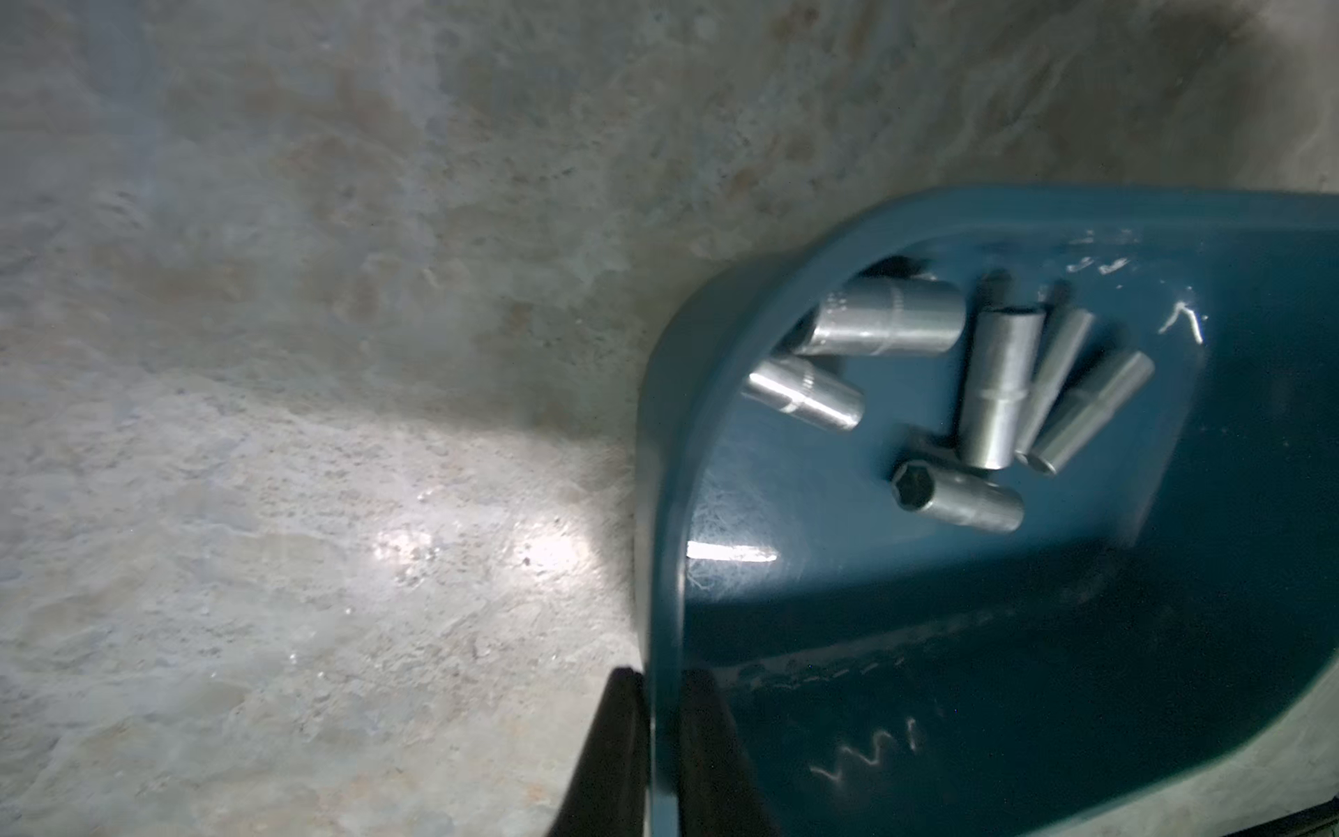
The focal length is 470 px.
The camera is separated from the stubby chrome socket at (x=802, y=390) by 124 millimetres.
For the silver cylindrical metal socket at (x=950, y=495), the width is 16 millimetres.
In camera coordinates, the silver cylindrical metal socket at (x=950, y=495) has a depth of 149 millimetres.
